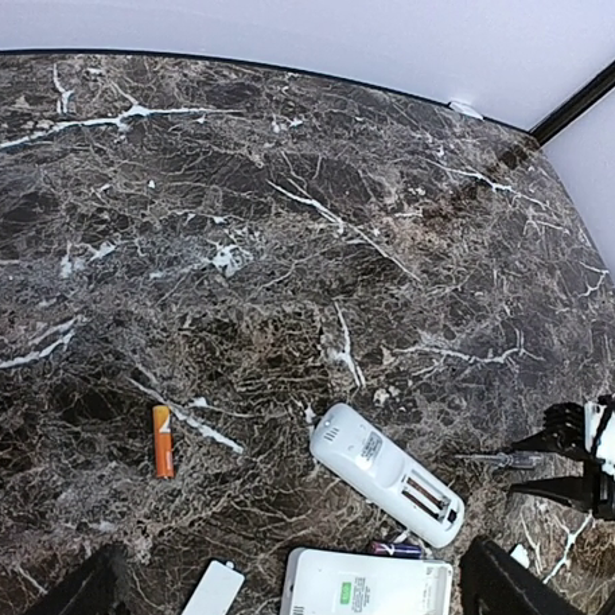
1. Numbering the items starting from the image's right edge, which gets number 1, the bluish-purple cylindrical battery at pixel [400, 551] or the orange cylindrical battery at pixel [164, 464]?
the bluish-purple cylindrical battery
2. Does a push to the right in the image carry the orange cylindrical battery at pixel [164, 464] away from or toward the bluish-purple cylindrical battery at pixel [400, 551]?
toward
